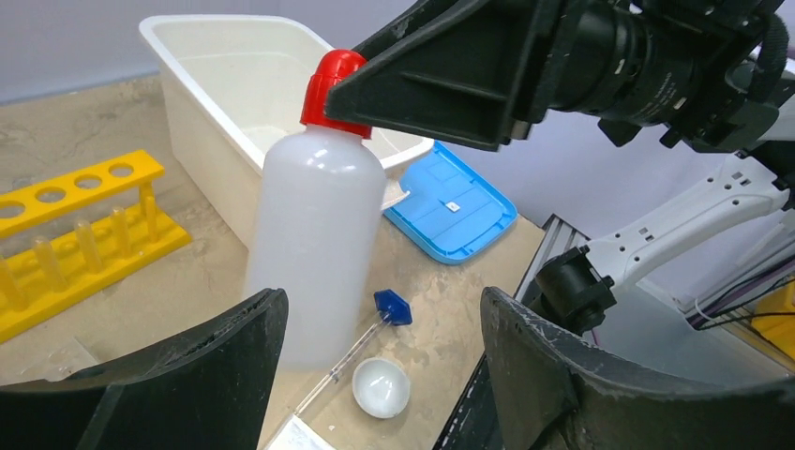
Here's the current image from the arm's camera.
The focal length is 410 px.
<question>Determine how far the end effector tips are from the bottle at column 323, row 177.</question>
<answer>0.059 m</answer>
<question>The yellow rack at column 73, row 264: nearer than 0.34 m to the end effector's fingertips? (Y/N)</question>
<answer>N</answer>
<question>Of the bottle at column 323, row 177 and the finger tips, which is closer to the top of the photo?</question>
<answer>the bottle at column 323, row 177</answer>
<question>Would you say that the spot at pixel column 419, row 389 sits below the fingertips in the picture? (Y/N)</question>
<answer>Y</answer>
